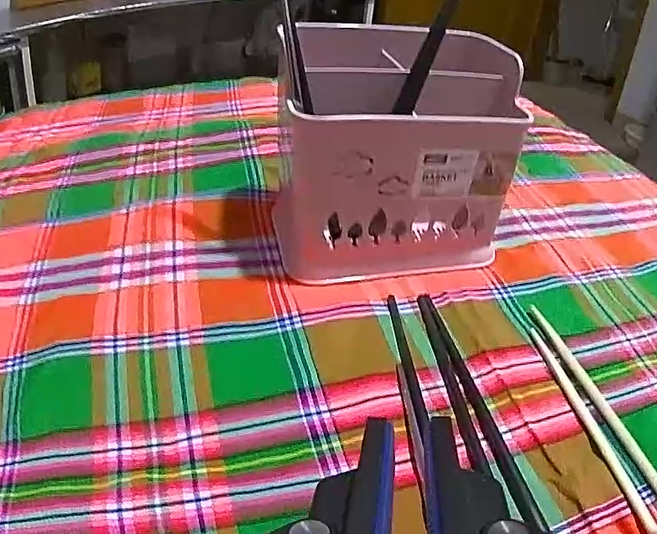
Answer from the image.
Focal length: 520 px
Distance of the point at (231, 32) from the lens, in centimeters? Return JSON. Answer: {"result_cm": 159.8}
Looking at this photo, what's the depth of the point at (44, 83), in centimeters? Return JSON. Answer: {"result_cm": 132.4}
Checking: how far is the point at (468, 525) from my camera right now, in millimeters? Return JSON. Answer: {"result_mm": 78}
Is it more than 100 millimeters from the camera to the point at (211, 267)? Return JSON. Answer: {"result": true}
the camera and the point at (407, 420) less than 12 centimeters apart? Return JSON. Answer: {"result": false}
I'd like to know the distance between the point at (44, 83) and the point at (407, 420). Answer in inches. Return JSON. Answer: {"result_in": 61.0}
